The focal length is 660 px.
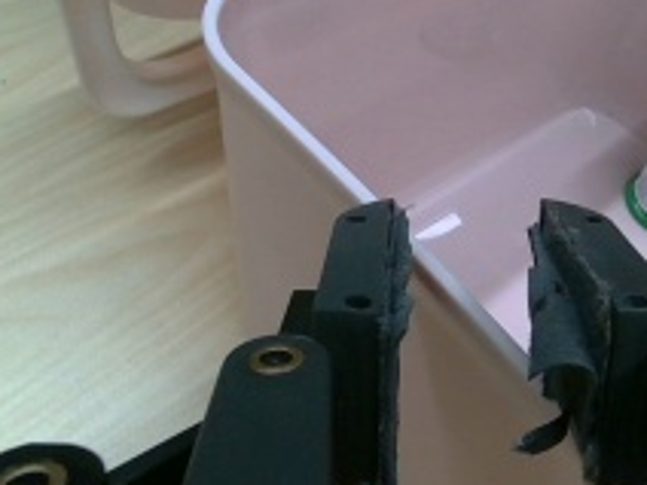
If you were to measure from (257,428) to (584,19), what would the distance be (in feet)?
0.834

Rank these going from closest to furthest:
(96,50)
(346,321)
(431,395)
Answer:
1. (346,321)
2. (431,395)
3. (96,50)

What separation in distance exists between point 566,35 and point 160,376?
0.667 ft

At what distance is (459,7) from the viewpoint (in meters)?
0.209

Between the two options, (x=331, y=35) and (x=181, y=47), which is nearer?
(x=331, y=35)

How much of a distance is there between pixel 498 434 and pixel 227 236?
6.79 inches

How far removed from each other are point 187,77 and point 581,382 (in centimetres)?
23.5

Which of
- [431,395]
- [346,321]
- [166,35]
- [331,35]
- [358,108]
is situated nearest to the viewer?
[346,321]

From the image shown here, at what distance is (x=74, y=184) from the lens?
270 millimetres

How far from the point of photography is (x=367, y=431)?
77mm

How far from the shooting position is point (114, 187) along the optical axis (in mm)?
271

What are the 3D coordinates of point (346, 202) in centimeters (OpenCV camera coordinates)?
(0.4, -0.7, 11.8)

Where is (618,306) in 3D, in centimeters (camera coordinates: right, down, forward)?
(3.3, 0.7, 7.1)

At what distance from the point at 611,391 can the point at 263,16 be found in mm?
124

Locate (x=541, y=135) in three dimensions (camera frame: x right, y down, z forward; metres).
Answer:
(0.103, -0.051, 0.303)

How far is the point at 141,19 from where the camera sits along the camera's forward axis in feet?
1.088

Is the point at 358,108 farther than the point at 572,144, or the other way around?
the point at 572,144

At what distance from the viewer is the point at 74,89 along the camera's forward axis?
0.987 feet

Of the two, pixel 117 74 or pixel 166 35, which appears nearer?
pixel 117 74

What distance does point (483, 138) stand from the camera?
0.280 meters

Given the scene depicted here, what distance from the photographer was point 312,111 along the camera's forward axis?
0.200m

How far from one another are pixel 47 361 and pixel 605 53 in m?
0.255

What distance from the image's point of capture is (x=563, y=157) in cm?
29.6
